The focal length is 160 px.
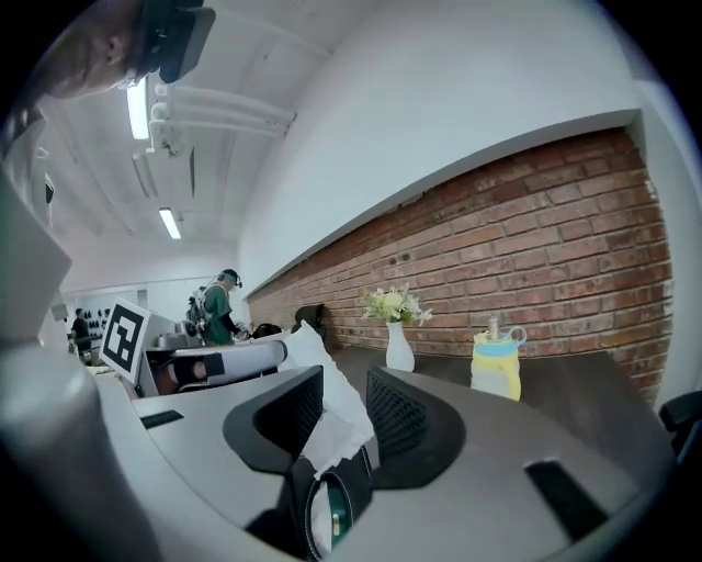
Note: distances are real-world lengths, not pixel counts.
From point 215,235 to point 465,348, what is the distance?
4.925m

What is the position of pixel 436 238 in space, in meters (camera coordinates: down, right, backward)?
(-0.185, 0.357, -0.609)

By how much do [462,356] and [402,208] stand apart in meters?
0.689

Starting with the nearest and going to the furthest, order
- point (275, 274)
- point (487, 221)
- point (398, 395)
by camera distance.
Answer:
point (398, 395) < point (487, 221) < point (275, 274)

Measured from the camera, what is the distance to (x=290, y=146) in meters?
1.227

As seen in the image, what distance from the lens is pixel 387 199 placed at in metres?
0.622

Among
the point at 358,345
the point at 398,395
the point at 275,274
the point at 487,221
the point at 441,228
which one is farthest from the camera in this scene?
the point at 275,274

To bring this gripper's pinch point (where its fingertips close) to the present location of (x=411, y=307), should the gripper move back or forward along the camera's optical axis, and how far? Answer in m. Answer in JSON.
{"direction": "forward", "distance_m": 0.424}

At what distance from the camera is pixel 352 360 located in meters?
0.782

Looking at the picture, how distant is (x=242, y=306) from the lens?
11.946ft

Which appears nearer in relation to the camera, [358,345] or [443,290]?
[443,290]

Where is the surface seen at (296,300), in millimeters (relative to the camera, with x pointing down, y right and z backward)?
(160, -514, -1623)

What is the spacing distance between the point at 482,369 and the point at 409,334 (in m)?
0.445

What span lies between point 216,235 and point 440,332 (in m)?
4.790

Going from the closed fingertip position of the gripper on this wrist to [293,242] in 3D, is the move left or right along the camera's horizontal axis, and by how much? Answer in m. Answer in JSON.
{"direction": "left", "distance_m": 0.429}

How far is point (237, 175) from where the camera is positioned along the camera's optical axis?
1.938 meters

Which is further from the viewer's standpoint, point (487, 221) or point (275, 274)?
point (275, 274)

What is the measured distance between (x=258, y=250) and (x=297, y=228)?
1.287 m

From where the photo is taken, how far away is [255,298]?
3.255 metres

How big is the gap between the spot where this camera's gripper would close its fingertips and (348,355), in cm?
83.3

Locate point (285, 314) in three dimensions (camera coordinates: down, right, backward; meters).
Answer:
(0.361, -0.742, -1.896)

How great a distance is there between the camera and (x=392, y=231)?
0.758 metres

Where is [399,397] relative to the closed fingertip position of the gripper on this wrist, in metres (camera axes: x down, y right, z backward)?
(0.003, 0.033, 0.037)

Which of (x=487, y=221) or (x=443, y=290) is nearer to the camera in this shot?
(x=487, y=221)

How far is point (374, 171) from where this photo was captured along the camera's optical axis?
63.5 cm

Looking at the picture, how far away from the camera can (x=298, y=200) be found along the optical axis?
1152 millimetres

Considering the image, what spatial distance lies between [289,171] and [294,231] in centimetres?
59.2
